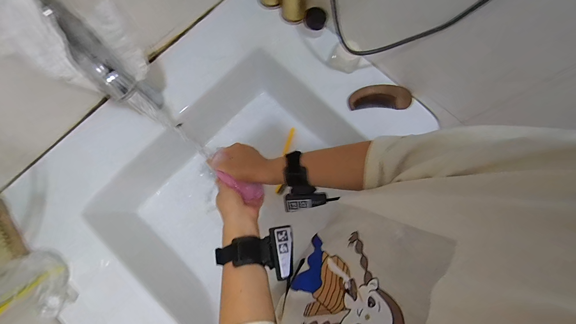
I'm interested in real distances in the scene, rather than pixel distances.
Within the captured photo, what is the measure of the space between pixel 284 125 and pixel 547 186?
0.517 m

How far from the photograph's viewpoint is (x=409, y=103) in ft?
1.638

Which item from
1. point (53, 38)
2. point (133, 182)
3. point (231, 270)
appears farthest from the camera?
point (133, 182)

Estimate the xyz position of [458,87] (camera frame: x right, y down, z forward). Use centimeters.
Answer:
(27.6, -12.1, 41.2)

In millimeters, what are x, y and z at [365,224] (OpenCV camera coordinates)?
(79, 64, 260)

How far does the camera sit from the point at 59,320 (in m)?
0.418

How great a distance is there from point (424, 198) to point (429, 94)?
1.028 feet

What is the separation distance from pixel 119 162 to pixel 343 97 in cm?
46.8

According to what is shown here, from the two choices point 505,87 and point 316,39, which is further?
point 316,39

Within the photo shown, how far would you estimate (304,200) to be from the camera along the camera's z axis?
1.352 feet

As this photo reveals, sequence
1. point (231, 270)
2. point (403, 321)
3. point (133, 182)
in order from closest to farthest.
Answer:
point (403, 321)
point (231, 270)
point (133, 182)

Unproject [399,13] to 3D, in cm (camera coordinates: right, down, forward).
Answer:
(18.6, -24.8, 42.5)

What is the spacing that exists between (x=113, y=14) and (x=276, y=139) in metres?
0.421

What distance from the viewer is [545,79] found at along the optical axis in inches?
12.51

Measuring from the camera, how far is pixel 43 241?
17.42 inches

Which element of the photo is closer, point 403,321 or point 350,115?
point 403,321

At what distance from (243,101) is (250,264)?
39.0cm

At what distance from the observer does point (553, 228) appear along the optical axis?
15.3 cm

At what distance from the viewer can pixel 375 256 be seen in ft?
0.763

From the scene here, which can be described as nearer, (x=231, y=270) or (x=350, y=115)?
(x=231, y=270)

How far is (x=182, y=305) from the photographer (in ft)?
1.479

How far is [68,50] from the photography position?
253mm

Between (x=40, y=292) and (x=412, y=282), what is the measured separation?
50.8 cm
